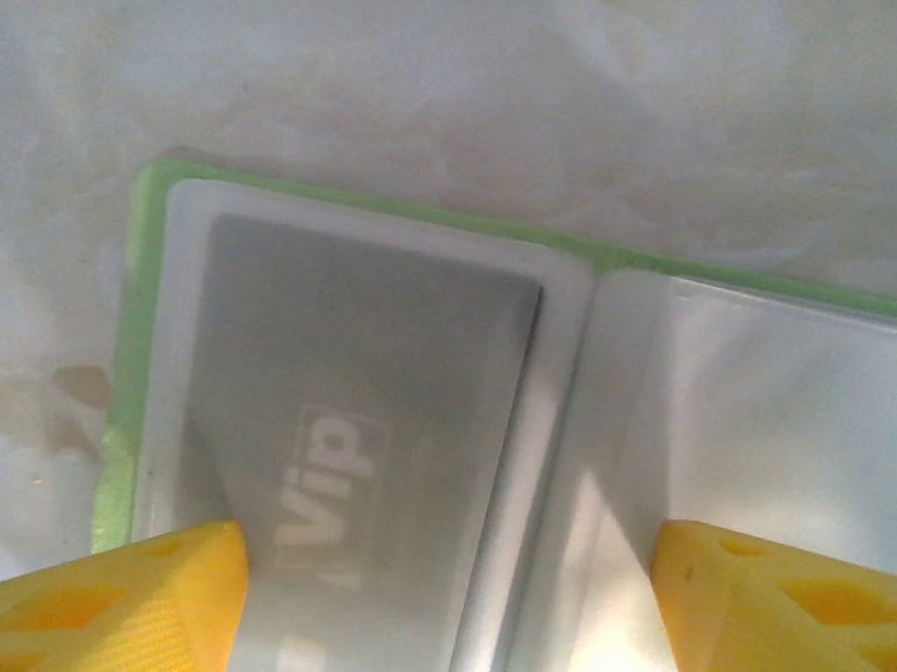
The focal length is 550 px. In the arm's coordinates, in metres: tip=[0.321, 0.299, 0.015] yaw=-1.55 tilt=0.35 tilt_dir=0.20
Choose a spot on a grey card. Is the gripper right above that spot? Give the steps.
Grey card: pixel (366, 406)
Spot straight below the gripper: (452, 550)
Offset right in the image ≈ -0.014 m
Offset up in the image ≈ 0.025 m
Image right, in the arm's axes = (cos(yaw), sin(yaw)) = (cos(-1.55), sin(-1.55)) = (0.021, -1.000)
Image up, in the arm's axes = (-sin(yaw), cos(yaw)) = (1.000, 0.021)
Move = offset right × image right + offset up × image up = -0.014 × (0.021, -1.000) + 0.025 × (1.000, 0.021) = (0.025, 0.015) m
New position = tip + move = (0.321, 0.299) + (0.025, 0.015) = (0.346, 0.314) m
Length of the move = √(0.025² + 0.015²) = 0.029 m
Lined up (within 0.02 m)? 0.029 ≥ 0.02, so no
